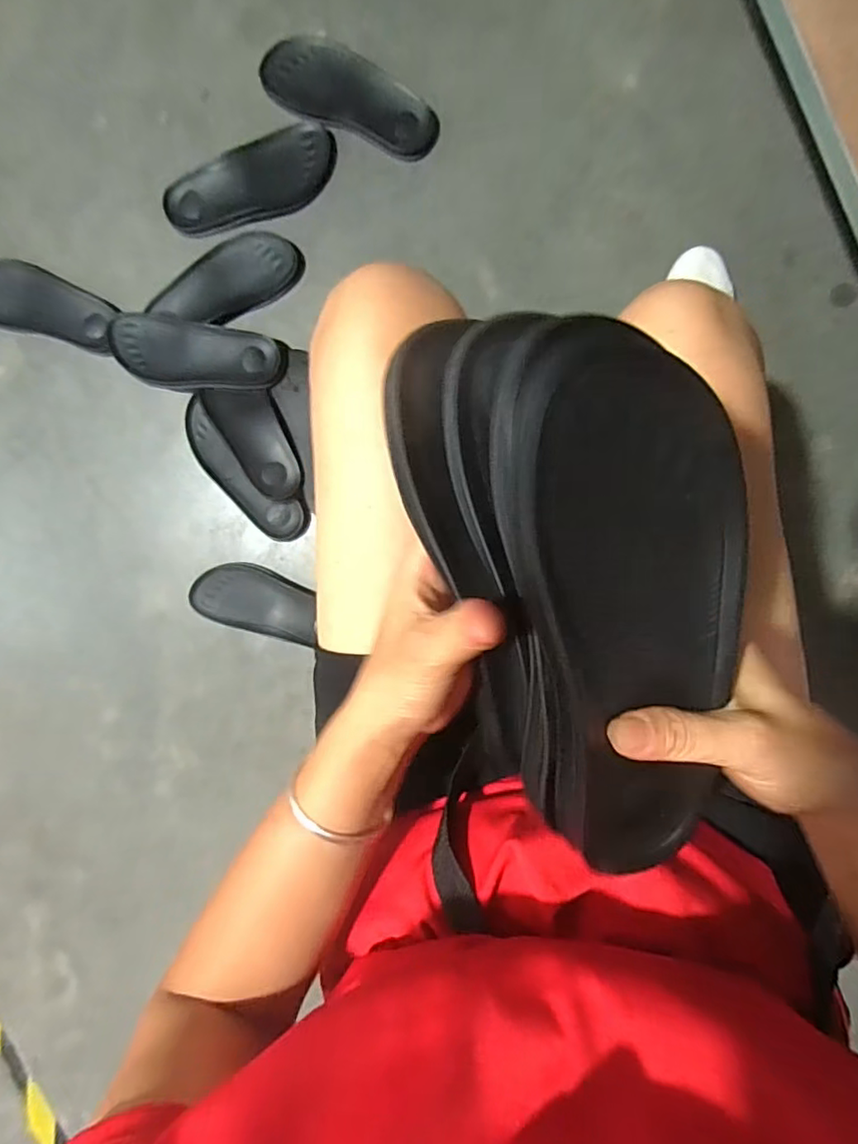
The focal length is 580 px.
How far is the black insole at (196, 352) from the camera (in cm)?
78.0
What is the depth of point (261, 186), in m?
0.77
